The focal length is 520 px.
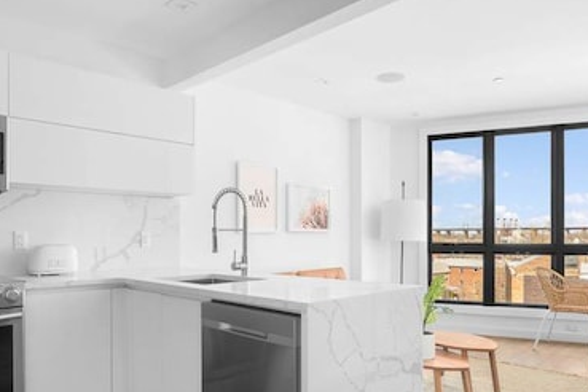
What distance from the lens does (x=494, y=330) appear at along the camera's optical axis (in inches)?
226

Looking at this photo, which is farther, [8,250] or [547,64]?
[547,64]

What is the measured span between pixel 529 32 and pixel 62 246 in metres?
3.28

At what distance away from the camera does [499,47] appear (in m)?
3.75

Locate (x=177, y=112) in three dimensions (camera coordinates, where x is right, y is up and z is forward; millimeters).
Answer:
(-794, 562, 3606)

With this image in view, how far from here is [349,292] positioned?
6.65ft

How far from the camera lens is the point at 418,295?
88.0 inches

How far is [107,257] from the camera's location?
3.51 metres

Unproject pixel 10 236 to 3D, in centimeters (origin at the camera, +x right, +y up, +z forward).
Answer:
(-168, -25, 308)

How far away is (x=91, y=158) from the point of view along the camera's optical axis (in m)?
3.16

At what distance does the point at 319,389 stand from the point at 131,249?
2.29 metres

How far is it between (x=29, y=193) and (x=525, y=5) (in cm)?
316

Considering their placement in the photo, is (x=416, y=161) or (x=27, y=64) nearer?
(x=27, y=64)

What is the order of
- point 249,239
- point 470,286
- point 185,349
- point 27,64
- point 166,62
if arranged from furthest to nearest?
point 470,286
point 249,239
point 166,62
point 27,64
point 185,349

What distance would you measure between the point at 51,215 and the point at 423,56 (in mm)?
2824

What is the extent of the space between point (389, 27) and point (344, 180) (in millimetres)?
2602

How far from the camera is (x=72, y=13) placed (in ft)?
10.3

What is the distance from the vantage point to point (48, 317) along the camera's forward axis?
2634mm

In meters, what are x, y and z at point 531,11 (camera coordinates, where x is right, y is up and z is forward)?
(1.42, 1.09, 3.18)

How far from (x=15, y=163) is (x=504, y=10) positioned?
9.60ft

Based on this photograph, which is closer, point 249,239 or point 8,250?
point 8,250

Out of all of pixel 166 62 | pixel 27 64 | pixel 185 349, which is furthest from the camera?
pixel 166 62

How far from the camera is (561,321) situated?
539 cm
